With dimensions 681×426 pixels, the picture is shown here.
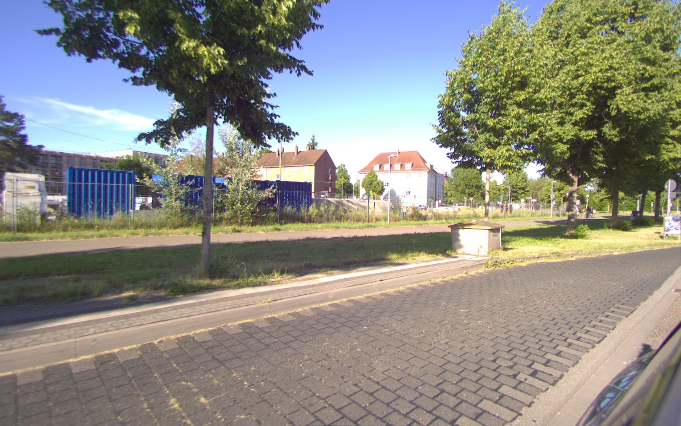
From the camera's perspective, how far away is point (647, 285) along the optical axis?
6.89 m

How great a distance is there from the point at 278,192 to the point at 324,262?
42.1 feet

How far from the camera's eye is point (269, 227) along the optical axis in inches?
687

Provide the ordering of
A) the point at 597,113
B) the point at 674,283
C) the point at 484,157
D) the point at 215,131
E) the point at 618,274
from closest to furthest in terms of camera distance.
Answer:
the point at 215,131 → the point at 674,283 → the point at 618,274 → the point at 484,157 → the point at 597,113

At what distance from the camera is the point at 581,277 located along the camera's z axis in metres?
7.35

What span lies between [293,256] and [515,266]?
534cm

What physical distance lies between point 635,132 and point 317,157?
62.1 metres

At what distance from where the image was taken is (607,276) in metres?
7.70

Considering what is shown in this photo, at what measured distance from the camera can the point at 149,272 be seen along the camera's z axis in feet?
19.9

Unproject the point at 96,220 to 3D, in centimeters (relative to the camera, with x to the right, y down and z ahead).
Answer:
(-935, 44, 1373)

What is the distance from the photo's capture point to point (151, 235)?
13.4 meters

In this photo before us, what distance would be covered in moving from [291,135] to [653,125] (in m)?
22.4

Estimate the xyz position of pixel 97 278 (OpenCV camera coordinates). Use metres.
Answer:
(-3.97, 1.12, 5.85)

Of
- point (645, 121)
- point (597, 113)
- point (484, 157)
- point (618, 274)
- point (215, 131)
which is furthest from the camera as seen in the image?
point (645, 121)

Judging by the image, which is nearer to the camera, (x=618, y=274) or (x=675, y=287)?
(x=675, y=287)

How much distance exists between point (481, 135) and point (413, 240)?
4291 mm

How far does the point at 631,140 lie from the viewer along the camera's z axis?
19156mm

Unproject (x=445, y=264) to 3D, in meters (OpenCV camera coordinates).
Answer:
(2.36, 1.15, 7.58)

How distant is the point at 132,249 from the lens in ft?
30.6

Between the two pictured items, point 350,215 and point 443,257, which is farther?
point 350,215

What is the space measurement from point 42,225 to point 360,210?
16.2 meters

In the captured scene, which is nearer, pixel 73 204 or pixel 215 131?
pixel 215 131

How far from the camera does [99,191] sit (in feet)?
49.4
